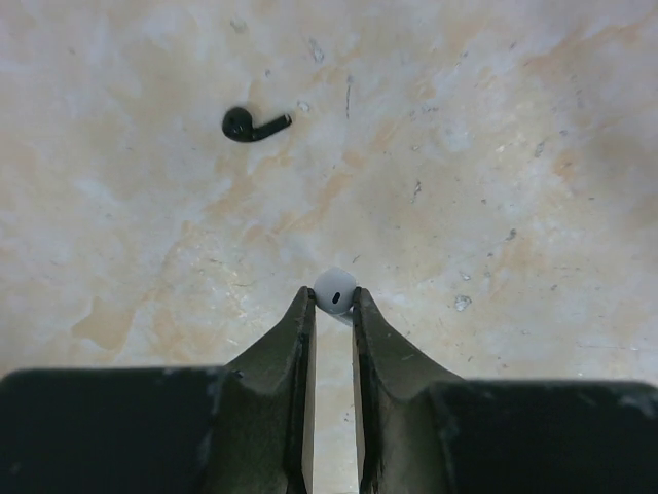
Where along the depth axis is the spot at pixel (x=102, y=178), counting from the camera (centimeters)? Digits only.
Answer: 20.8
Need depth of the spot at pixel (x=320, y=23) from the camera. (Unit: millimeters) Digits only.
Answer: 183
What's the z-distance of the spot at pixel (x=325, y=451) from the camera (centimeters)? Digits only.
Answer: 24.3
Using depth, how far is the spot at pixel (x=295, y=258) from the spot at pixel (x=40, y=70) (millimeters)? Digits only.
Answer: 156
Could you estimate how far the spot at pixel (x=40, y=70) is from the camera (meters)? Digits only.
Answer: 0.196
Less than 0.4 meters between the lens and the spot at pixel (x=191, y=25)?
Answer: yes
